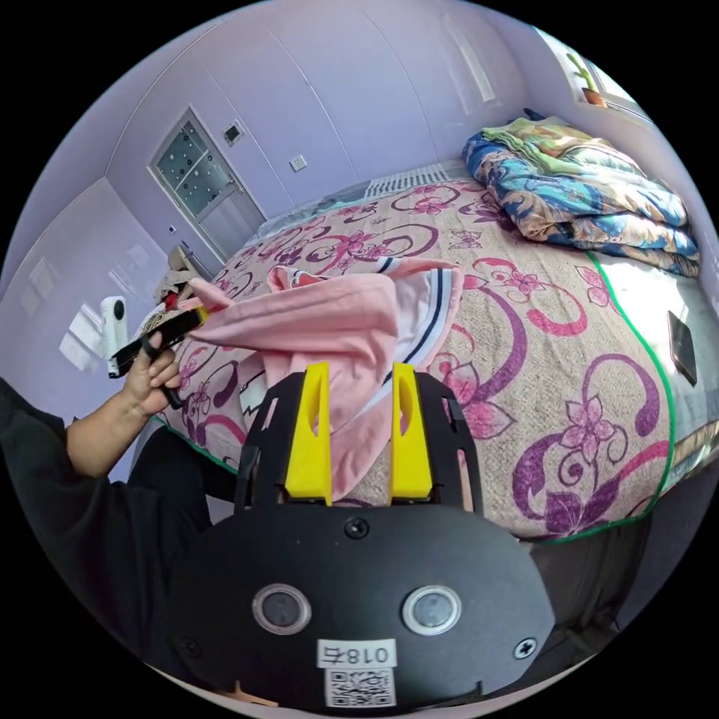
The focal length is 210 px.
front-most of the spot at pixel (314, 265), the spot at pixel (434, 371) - the spot at pixel (434, 371)
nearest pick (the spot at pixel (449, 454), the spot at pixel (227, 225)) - the spot at pixel (449, 454)
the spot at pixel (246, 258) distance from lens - 1015 millimeters
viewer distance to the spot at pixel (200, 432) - 399 millimeters
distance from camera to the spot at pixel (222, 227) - 1685 millimeters
